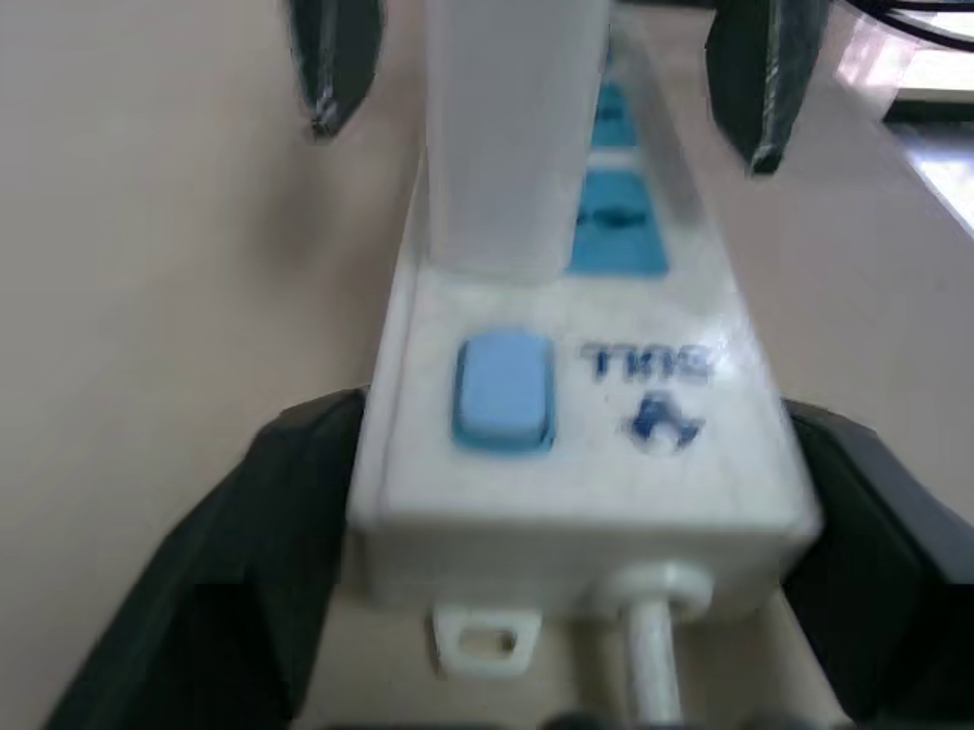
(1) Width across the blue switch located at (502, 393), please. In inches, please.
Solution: 0.5
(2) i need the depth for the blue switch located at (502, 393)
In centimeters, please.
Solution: 8.0
